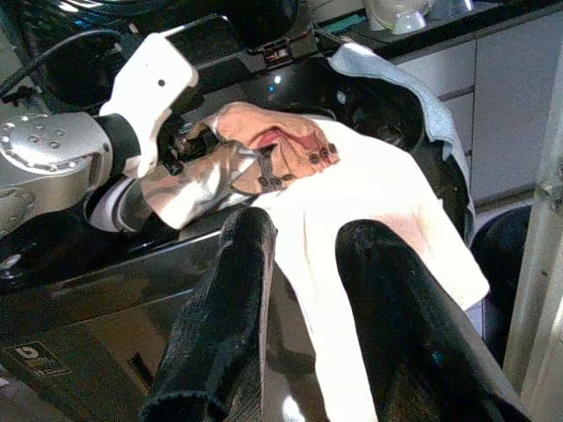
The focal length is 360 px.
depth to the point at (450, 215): 41.5 cm
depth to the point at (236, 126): 38.0 cm
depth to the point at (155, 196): 41.4 cm
